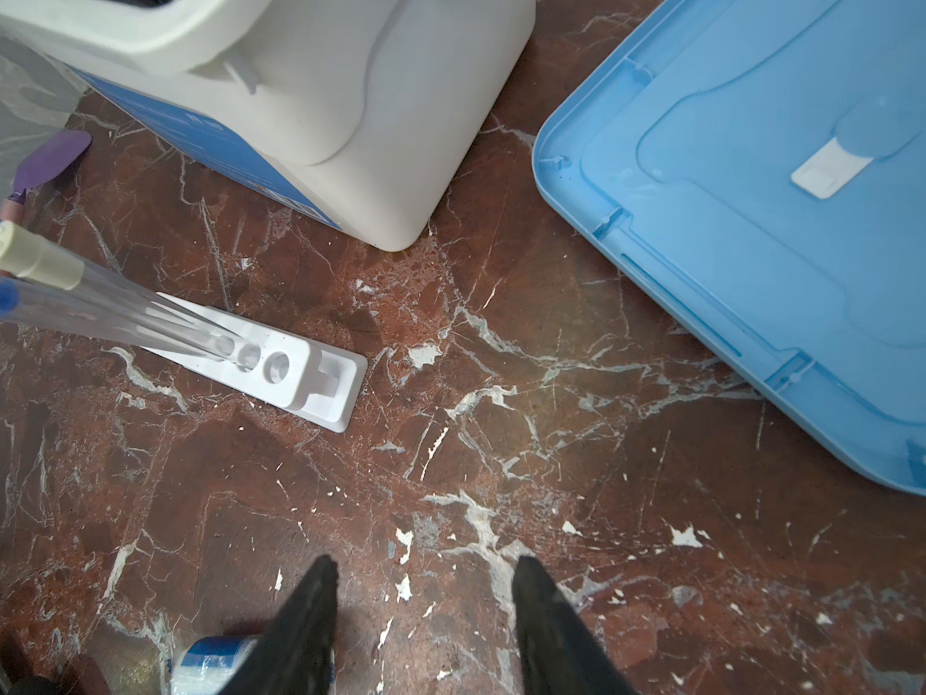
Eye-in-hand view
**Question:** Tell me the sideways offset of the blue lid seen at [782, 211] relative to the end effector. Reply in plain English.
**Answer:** Looks like 0.181 m to the right.

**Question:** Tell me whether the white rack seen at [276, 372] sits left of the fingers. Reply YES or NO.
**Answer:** YES.

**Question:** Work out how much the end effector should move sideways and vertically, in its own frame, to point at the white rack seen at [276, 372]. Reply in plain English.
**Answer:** Go 0.080 m to the left and 0.025 m down.

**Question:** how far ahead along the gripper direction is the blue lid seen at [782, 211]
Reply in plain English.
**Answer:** Looks like 0.137 m.

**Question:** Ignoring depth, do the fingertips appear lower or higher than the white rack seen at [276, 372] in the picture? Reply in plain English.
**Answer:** In the picture, the fingertips appear lower than the white rack seen at [276, 372].

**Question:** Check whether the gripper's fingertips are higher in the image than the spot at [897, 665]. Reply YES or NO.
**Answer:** YES.

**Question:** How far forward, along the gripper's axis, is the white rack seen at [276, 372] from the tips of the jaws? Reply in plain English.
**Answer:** Close to 0.135 m.

